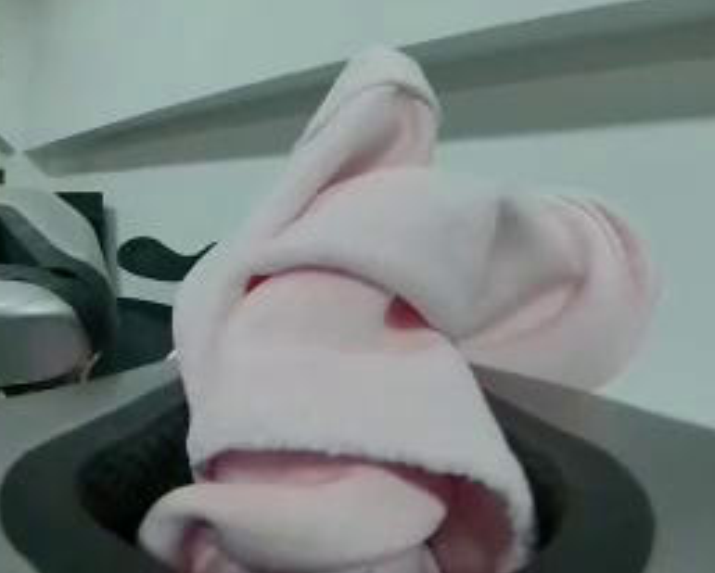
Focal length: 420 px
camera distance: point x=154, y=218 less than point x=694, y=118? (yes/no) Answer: No
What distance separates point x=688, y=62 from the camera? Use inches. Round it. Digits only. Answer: 20
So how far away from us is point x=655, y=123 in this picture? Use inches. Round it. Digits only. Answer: 22
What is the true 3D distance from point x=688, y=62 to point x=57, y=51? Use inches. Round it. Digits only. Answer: 90
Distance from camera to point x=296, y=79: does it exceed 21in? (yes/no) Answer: Yes
